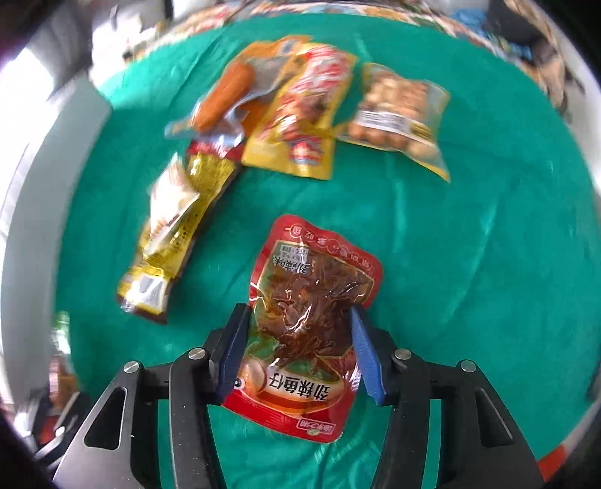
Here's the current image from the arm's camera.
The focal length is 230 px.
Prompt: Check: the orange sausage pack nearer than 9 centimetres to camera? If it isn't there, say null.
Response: no

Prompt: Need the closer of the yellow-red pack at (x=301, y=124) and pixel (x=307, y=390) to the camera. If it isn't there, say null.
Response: pixel (x=307, y=390)

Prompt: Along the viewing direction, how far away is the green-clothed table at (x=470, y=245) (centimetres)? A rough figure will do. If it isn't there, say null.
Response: 14 centimetres

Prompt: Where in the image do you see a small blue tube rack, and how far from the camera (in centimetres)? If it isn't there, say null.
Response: null

